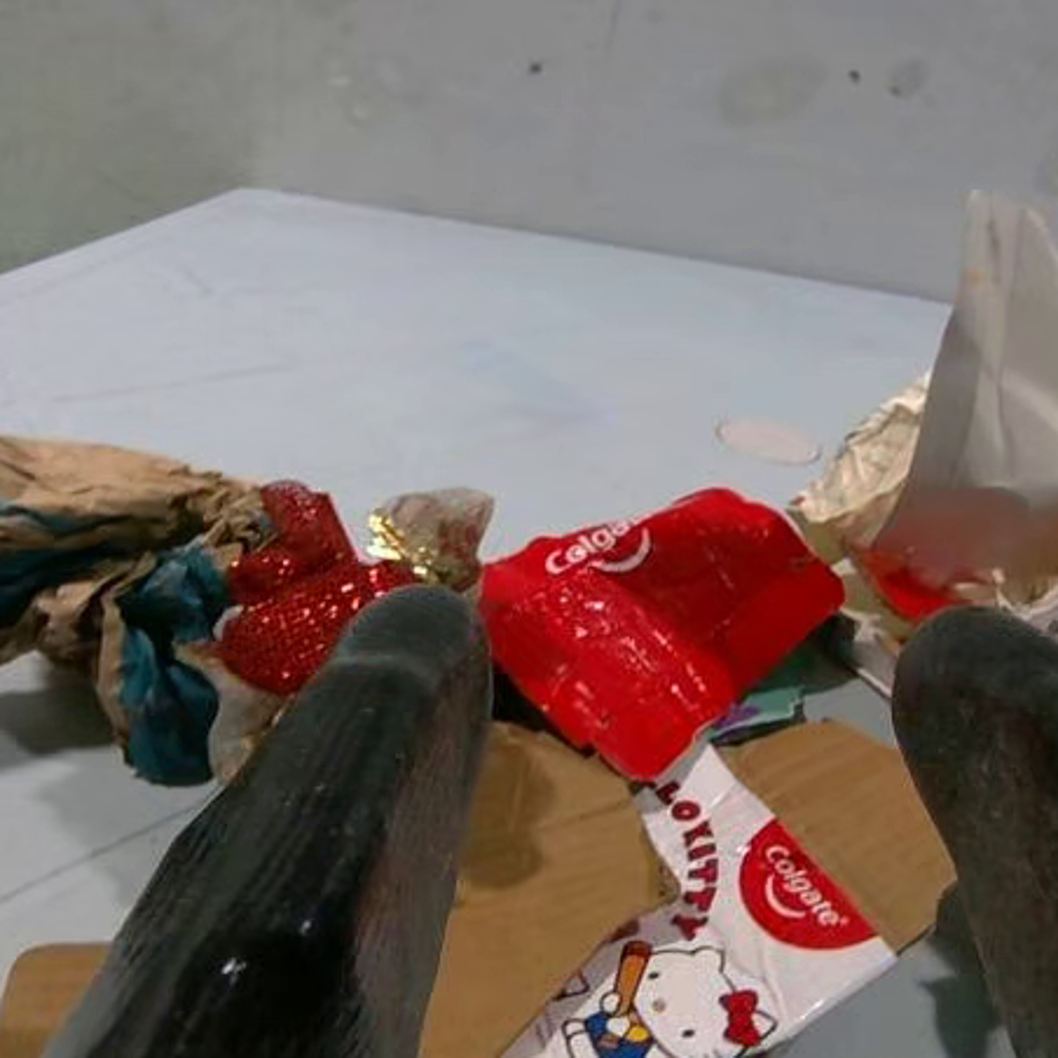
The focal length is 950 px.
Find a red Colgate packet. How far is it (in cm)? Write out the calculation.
Pixel: (628, 626)
Endpoints: (584, 531), (738, 695)
Apparent size = √((738 − 584)² + (695 − 531)²) = 225 px
Actual size ≈ 5.9 cm
Depth = focal length × actual size / apparent size = 950 × 5.9 / 225 = 24.9 cm
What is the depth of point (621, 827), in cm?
19.4
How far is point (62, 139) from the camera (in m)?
0.829
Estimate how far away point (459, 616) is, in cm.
9.6
